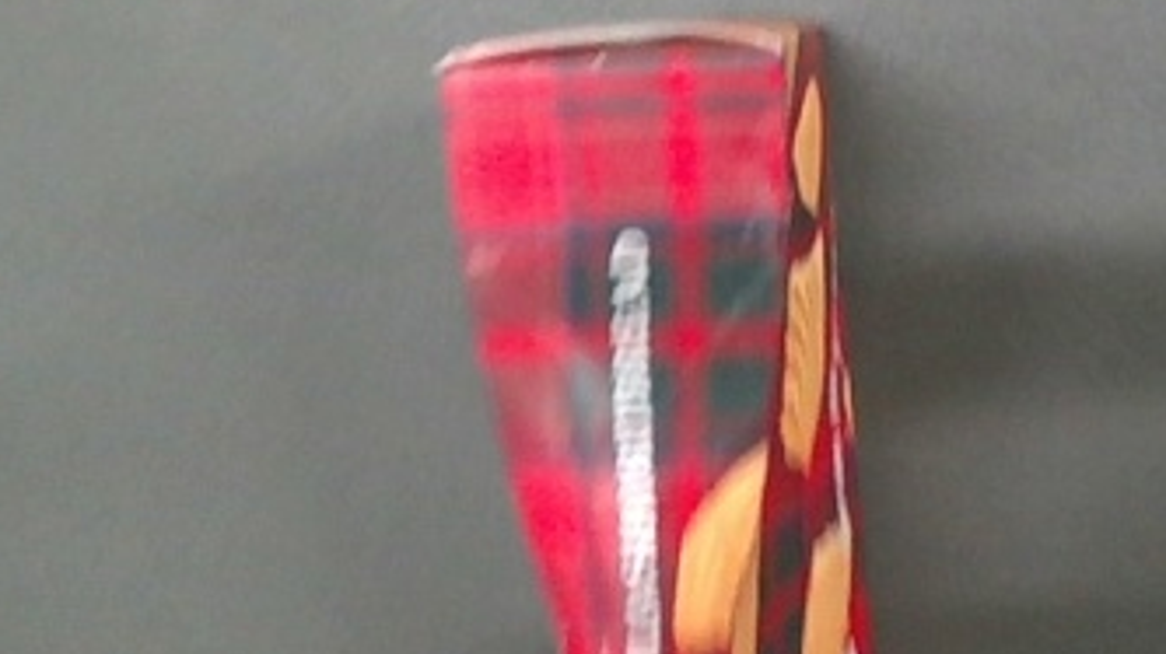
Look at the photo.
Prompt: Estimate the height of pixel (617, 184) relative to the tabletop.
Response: Its height is 0.108 meters.

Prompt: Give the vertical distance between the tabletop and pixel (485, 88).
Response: Its height is 0.108 meters.

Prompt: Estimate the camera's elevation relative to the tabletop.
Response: The camera is at 0.261 meters.

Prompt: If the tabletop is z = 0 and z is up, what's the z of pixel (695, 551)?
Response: Its height is 0.107 meters.

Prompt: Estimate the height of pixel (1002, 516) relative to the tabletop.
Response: It's 0.000 meters up.

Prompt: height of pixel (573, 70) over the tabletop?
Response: It's 0.107 meters up.

